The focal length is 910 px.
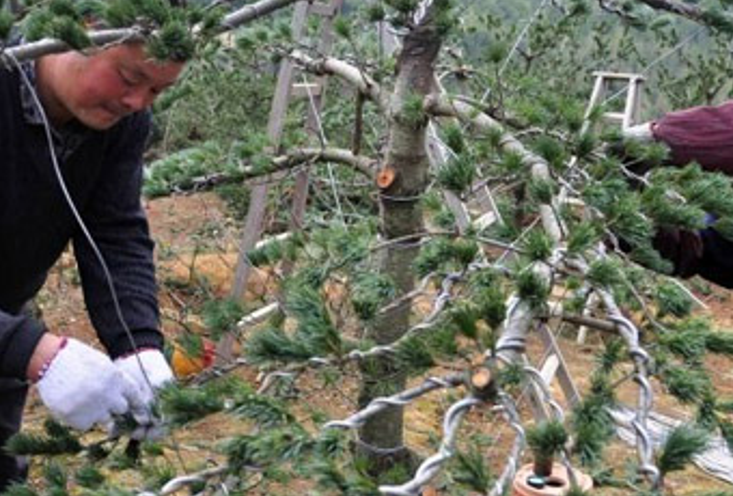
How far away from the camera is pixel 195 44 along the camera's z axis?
1.30 meters

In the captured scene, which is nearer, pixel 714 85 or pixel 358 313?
pixel 358 313

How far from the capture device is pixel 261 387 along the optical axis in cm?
157

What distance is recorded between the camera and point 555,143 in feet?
5.00

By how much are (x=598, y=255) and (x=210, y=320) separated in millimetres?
666

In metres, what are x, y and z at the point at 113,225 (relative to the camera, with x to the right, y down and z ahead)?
(-0.66, -0.06, 2.37)

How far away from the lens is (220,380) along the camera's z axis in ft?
4.93

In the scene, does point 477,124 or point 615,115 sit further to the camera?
point 615,115

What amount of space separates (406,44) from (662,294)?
917 millimetres

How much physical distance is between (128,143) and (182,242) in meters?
6.12

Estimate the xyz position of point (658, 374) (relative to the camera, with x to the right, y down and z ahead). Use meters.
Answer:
(0.41, 0.18, 1.29)

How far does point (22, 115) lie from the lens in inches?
78.4

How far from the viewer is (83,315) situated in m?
6.54

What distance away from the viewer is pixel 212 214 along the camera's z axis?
837cm

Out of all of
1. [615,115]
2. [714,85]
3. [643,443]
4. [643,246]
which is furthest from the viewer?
[714,85]

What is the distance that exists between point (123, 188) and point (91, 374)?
79 centimetres

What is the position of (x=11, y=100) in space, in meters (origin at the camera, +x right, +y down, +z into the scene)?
(-0.77, -0.32, 1.98)

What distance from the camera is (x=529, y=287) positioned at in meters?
1.27

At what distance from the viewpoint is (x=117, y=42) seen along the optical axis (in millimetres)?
1313

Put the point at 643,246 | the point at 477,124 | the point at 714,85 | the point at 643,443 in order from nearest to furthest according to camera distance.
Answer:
the point at 643,443, the point at 643,246, the point at 477,124, the point at 714,85

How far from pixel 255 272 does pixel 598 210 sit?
192 inches

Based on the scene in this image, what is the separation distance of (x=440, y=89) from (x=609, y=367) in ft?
3.34

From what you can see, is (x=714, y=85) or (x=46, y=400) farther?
(x=714, y=85)
